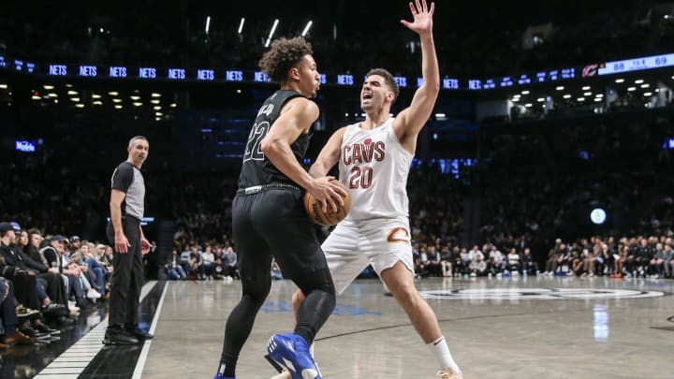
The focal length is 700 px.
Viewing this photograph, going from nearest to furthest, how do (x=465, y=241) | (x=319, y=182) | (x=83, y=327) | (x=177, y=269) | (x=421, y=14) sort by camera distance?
(x=319, y=182)
(x=421, y=14)
(x=83, y=327)
(x=177, y=269)
(x=465, y=241)

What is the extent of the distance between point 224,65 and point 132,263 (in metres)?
25.2

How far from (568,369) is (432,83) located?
201 cm

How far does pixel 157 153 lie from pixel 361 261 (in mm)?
27095

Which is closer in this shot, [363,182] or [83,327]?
[363,182]

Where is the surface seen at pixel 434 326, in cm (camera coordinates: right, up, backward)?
(53, -74, -382)

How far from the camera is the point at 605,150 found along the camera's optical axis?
29641mm

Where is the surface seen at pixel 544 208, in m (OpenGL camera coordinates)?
(8.13, -0.73, -27.61)

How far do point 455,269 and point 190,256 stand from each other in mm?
8216

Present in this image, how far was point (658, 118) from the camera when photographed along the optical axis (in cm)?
2973

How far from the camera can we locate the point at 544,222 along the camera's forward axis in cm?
2702

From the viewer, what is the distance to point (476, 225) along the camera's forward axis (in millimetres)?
28938

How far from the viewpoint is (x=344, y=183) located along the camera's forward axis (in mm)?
4156

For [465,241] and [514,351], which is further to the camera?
[465,241]

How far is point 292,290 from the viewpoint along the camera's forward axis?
1353 centimetres

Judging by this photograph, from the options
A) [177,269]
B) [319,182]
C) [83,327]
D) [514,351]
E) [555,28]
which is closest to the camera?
[319,182]

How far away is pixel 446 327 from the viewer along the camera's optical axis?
6.90 m

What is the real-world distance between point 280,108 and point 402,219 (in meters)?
1.08

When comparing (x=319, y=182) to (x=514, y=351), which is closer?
(x=319, y=182)

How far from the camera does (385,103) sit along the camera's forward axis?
4.27 metres

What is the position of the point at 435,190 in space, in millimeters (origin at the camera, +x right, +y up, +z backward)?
(4209, -40, -30016)

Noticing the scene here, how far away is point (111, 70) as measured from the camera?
92.7ft

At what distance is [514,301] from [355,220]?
22.3 feet
